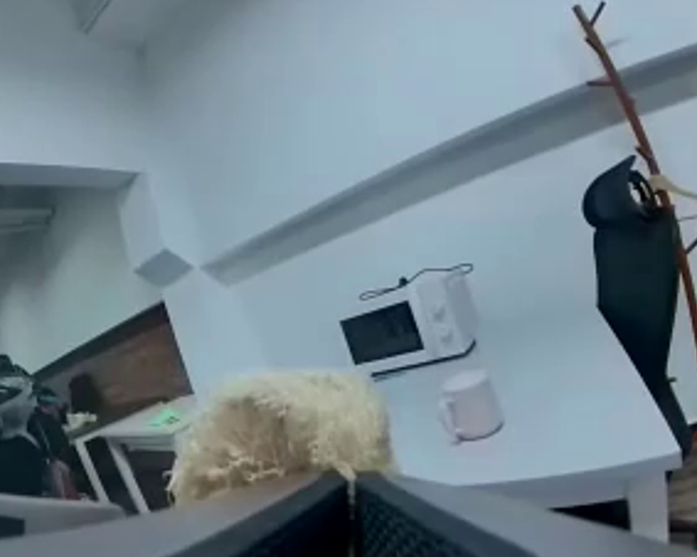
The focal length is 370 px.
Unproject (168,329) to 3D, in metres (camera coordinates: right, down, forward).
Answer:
(-1.303, 0.362, 2.508)

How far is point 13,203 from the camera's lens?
2.963 metres

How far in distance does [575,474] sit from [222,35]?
236.5 cm

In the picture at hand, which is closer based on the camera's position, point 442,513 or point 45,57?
point 442,513

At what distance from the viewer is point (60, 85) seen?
1.640m

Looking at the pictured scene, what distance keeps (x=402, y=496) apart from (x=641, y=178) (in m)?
1.060

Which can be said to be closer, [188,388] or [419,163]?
[419,163]

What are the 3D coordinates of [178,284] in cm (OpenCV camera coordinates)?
(-102.8, 3.4, 211.9)

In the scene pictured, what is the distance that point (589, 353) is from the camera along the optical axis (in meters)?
0.697

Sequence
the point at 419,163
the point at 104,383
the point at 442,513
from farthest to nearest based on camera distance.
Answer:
the point at 104,383 → the point at 419,163 → the point at 442,513

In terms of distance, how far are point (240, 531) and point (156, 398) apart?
3.173 m

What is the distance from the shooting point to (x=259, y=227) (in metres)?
1.812

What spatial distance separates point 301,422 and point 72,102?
2444mm

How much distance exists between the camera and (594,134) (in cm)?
117.4

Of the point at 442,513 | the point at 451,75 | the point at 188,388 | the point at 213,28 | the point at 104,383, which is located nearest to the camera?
the point at 442,513

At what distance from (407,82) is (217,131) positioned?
1.075 metres

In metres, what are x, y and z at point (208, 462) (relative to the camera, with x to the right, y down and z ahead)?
(-0.043, 0.057, 0.103)

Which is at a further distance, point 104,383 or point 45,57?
point 104,383

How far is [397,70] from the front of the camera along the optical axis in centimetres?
138.6

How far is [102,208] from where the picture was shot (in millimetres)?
2650

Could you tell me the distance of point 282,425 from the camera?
103 millimetres

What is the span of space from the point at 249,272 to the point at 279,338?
41.3 centimetres

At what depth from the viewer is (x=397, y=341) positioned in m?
1.149
